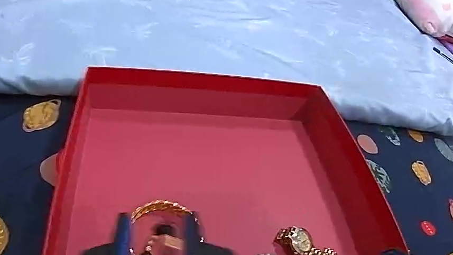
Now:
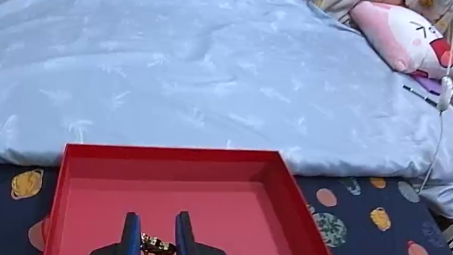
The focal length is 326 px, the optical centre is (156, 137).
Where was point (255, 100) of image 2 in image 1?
[289, 39]
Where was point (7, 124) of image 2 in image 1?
[21, 52]
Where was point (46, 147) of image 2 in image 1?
[64, 74]
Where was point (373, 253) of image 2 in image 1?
[417, 207]
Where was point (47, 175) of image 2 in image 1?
[65, 105]
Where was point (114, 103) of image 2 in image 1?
[140, 33]
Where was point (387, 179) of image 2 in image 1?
[424, 134]
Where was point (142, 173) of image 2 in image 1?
[172, 104]
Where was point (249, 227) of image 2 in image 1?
[290, 167]
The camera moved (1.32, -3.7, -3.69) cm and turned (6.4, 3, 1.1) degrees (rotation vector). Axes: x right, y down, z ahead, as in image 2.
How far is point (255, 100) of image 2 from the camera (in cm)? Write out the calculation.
Match in image 1: (289, 39)
Lens distortion: too large to triangulate
Depth by eye ~ 48.0 cm
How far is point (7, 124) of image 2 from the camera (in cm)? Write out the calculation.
Match in image 1: (21, 52)
Lens distortion: too large to triangulate
Depth by eye ~ 36.0 cm
